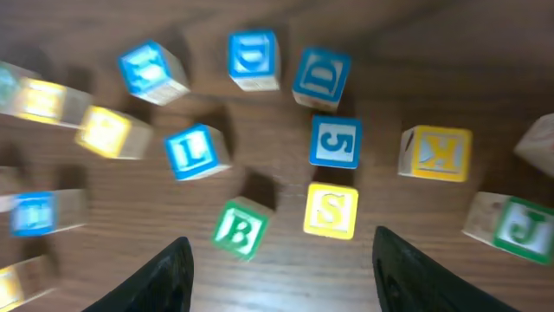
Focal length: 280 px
Which horizontal direction in the frame leads the green block at [241, 226] to the yellow-faced cube at [331, 206]?
=> right
Please say whether the green block at [241, 226] is too wide for gripper fingers that open to 1.7 cm. Reply YES or NO.
=> YES
Quick check: is the yellow-faced cube at [331, 206] less than 4.4 cm wide? Reply YES or NO.
=> YES
